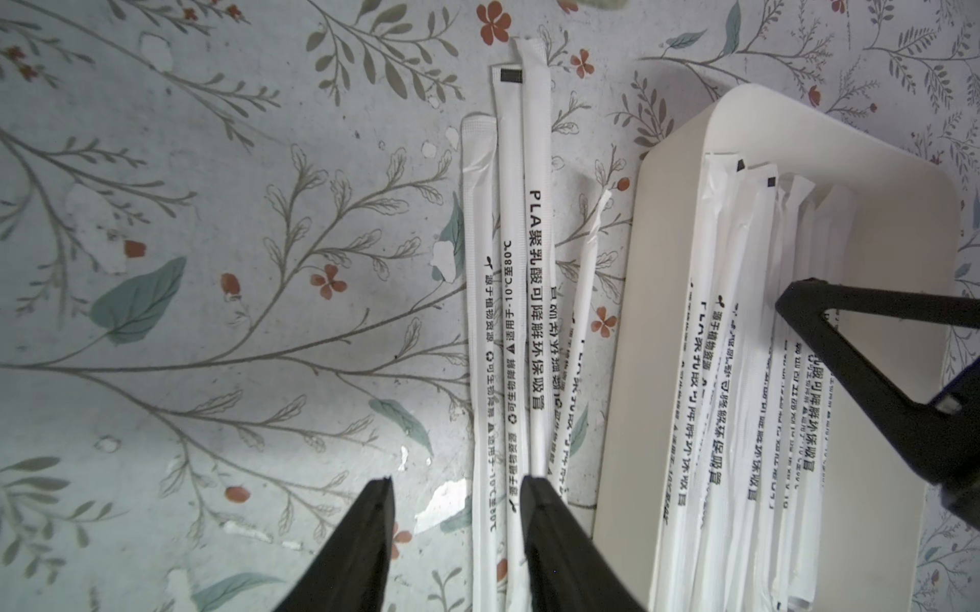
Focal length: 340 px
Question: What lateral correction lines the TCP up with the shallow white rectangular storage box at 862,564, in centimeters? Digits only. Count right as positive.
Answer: 22.6

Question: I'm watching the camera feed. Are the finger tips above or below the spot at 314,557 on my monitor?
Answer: above

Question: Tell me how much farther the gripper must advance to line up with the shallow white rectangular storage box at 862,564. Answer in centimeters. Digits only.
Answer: 4.8

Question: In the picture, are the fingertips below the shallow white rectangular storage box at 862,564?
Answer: no

